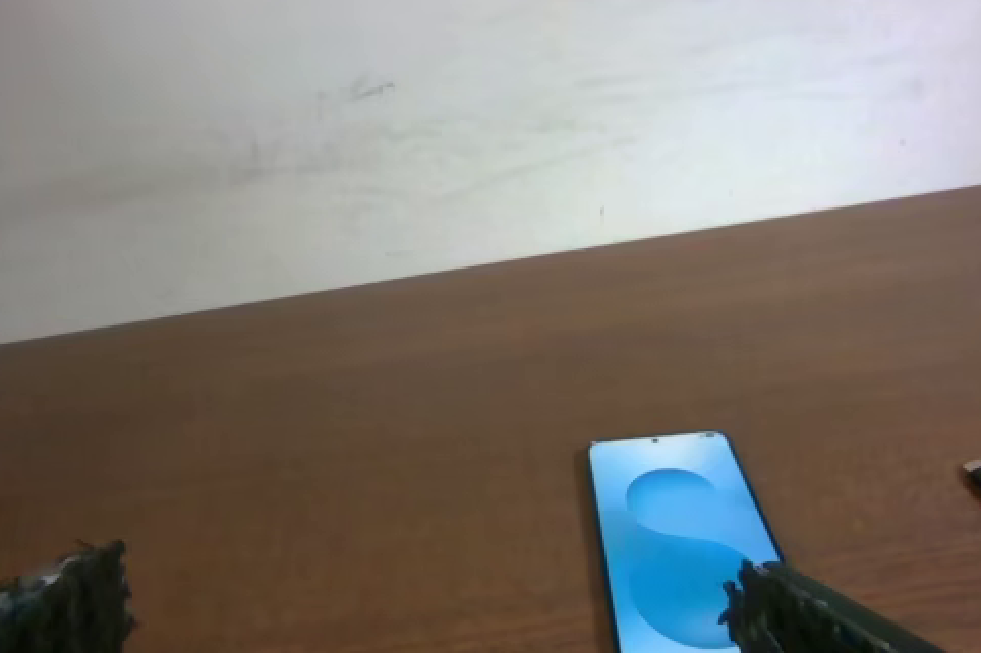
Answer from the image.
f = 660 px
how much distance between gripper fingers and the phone 248 mm.
